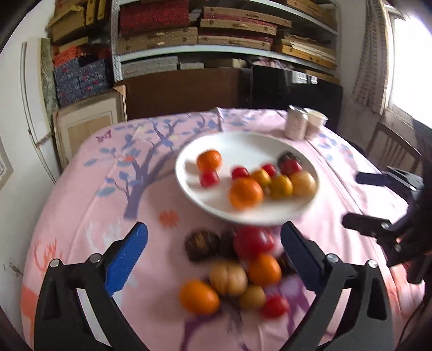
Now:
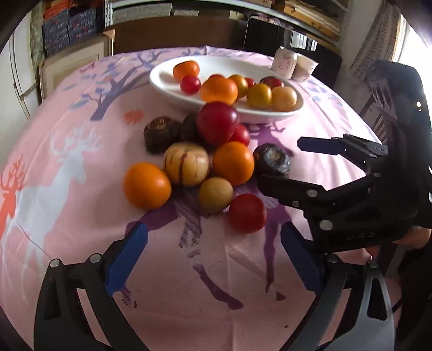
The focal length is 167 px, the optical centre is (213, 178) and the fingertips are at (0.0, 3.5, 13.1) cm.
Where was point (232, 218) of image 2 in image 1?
[264, 313]
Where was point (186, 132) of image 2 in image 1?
[224, 248]
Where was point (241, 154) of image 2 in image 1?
[271, 269]
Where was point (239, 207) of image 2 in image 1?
[270, 305]
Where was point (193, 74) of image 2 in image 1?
[216, 166]
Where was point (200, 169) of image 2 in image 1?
[241, 286]
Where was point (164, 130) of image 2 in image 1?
[205, 248]
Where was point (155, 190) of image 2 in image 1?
[208, 303]
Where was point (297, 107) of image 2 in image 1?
[314, 190]
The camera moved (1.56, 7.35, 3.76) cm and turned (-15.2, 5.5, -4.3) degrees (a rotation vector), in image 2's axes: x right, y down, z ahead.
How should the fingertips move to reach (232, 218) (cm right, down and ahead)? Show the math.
In image 1: (264, 313)
Lens distortion: too large to triangulate
Depth by eye ≈ 11.9 cm
Right of the camera = (x - centre x) · depth / focal length = (232 - 213) · 11.9 / 167 = 1.4 cm
Down from the camera = (y - centre y) · depth / focal length = (218 - 178) · 11.9 / 167 = 2.9 cm
From the fingertips = (right, down, depth) - fingertips = (1.4, 2.9, 11.9) - (0.0, 3.5, 13.1) = (1.4, -0.6, -1.2) cm
Would the fingertips close on that exact spot? yes
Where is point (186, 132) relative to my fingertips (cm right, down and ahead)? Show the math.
In image 1: (224, 248)
Lens distortion: too large to triangulate
Depth by eye ≈ 14.9 cm
Right of the camera ≈ -2.6 cm
Down from the camera ≈ -4.3 cm
From the fingertips = (right, down, depth) - fingertips = (-2.6, -4.3, 14.9) - (0.0, 3.5, 13.1) = (-2.6, -7.8, 1.8) cm
Would the fingertips close on that exact spot? no
